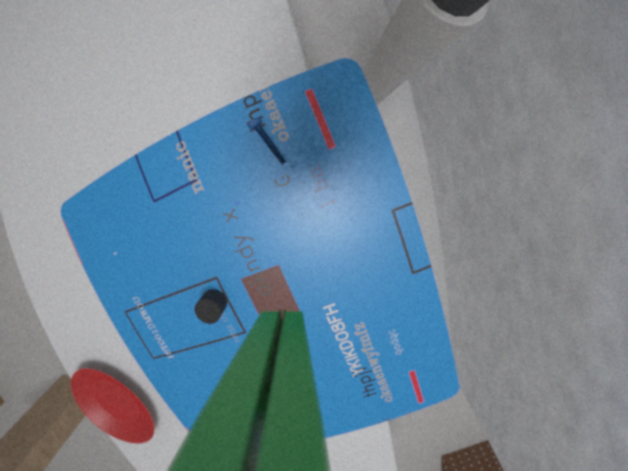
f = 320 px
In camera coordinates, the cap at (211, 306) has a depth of 13.4 inches.
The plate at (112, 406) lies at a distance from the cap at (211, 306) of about 13.0 inches.
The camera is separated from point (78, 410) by 41.6 inches.
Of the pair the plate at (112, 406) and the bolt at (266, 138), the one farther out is the plate.
